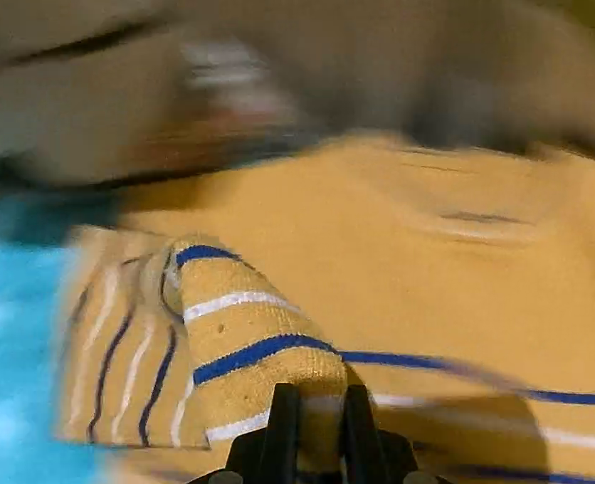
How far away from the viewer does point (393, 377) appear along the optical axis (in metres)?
0.188

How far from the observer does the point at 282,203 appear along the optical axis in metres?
0.269

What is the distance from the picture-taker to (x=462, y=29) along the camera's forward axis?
22.1 cm

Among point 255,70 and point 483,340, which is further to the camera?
point 255,70

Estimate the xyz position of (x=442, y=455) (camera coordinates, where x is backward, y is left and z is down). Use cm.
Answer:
(-16.0, -6.1, 8.9)

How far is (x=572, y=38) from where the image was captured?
0.164 meters

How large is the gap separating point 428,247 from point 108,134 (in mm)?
197

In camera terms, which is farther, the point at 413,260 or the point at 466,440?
the point at 413,260

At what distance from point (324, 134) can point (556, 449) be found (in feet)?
0.813

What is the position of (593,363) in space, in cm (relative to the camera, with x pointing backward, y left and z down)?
(-16.3, -13.7, 5.4)

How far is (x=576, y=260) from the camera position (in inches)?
7.57

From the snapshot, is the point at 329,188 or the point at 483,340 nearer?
the point at 483,340

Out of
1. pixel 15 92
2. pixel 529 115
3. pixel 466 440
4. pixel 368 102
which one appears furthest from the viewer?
pixel 368 102

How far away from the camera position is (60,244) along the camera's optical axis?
1.131 ft

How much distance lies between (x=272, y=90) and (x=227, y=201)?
3.04 inches

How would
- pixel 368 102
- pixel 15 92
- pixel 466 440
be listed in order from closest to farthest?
pixel 466 440 → pixel 15 92 → pixel 368 102

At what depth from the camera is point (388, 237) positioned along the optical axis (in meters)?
0.229

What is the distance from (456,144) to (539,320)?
0.136 meters

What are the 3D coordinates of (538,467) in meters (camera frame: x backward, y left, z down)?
(-0.142, -0.099, 0.091)

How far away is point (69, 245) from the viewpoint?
340 mm

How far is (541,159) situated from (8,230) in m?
0.486

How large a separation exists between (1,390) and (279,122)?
1.008ft

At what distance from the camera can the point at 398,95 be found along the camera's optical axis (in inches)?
11.13
